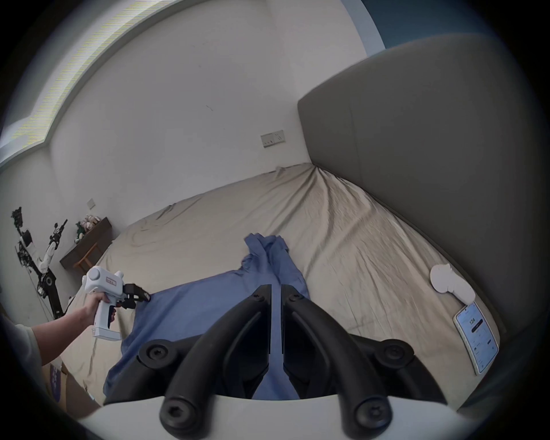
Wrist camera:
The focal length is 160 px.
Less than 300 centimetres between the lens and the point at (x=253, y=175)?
Yes.
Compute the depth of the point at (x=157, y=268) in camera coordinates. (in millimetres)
541
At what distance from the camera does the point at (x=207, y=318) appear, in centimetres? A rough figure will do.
32
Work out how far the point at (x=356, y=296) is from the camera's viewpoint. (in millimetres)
280
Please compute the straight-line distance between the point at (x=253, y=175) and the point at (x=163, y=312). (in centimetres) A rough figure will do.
115
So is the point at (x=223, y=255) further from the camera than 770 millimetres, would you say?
No.
